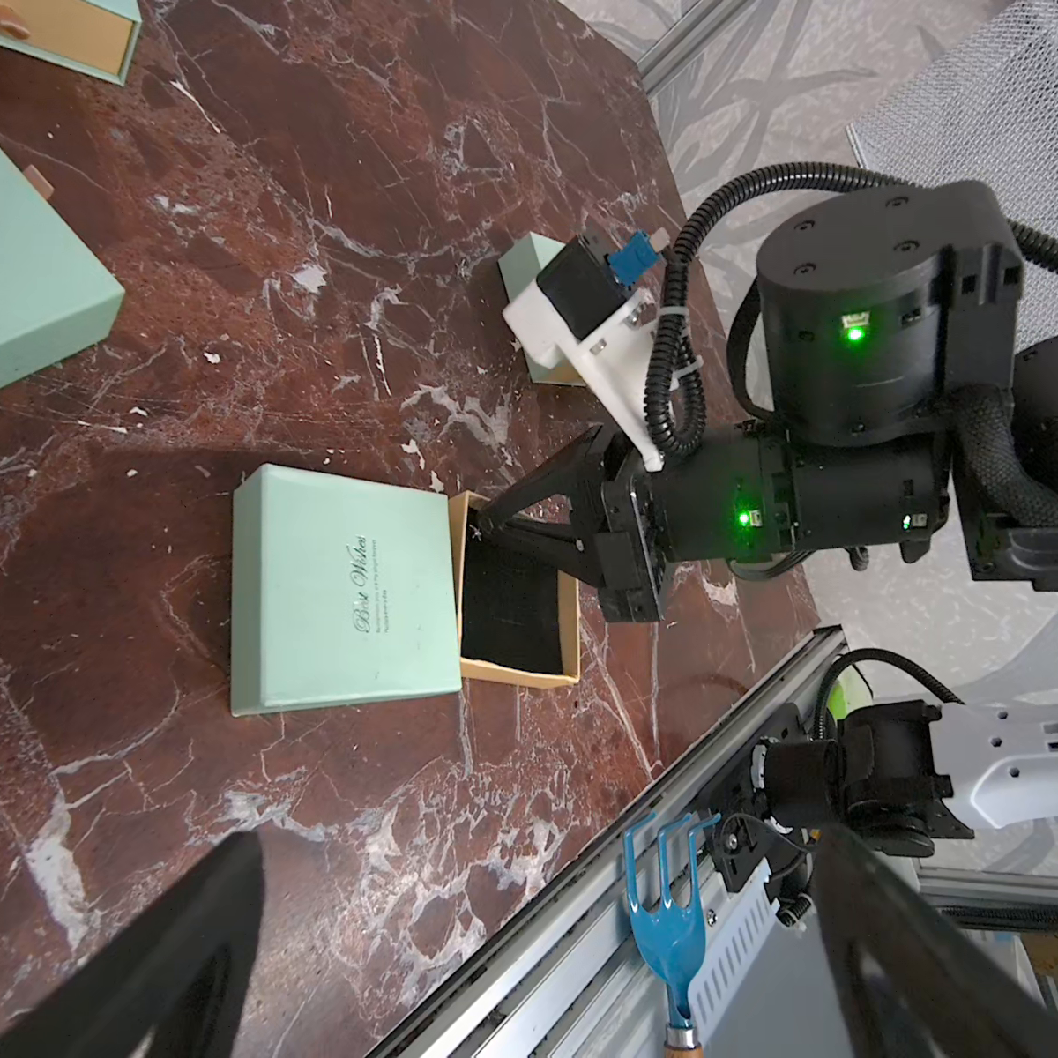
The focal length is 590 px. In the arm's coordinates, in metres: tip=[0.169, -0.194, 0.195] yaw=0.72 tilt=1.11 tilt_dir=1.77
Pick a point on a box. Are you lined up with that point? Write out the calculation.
Box: pixel (343, 614)
Going straight down, the gripper lands at: (172, 834)
Gap right in the picture ≈ 0.037 m
Gap up in the picture ≈ 0.077 m
Picture right, in the arm's axes = (cos(yaw), sin(yaw)) = (cos(0.72), sin(0.72)) = (0.752, 0.659)
Picture up, in the arm's axes = (-sin(yaw), cos(yaw)) = (-0.659, 0.752)
Move = gap right × picture right + gap up × picture up = 0.037 × (0.752, 0.659) + 0.077 × (-0.659, 0.752) = (-0.023, 0.082) m
Goal = tip + move = (0.169, -0.194) + (-0.023, 0.082) = (0.146, -0.112) m
Length of the move = √((-0.023)² + 0.082²) = 0.085 m
Lined up (within 0.02 m)? 0.085 ≥ 0.02, so no
